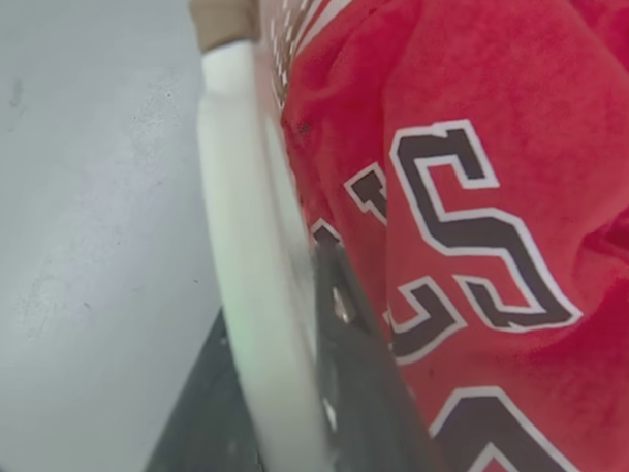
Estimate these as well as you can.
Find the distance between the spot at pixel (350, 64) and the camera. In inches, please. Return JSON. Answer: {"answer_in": 7.4}
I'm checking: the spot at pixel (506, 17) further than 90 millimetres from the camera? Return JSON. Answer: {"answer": true}
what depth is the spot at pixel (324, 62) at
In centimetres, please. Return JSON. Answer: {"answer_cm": 19.1}
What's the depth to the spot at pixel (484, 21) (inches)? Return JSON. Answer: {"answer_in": 6.5}
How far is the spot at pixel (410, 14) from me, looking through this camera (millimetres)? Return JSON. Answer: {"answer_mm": 182}
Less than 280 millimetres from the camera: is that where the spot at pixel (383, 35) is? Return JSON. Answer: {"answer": true}
